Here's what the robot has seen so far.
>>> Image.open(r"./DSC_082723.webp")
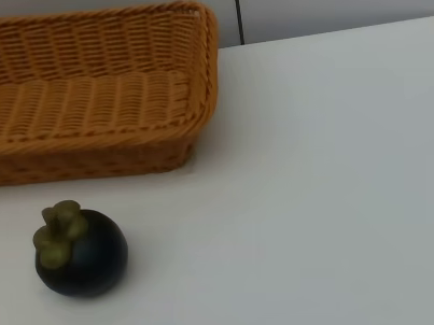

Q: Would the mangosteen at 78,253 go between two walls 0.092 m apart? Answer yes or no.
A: yes
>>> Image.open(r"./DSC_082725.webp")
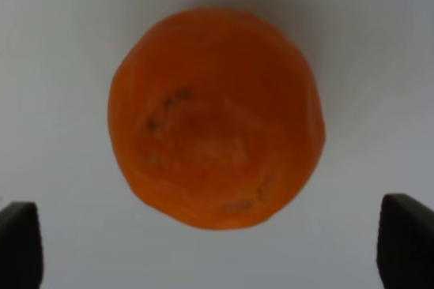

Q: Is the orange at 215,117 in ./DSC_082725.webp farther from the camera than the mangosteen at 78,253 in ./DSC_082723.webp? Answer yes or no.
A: no
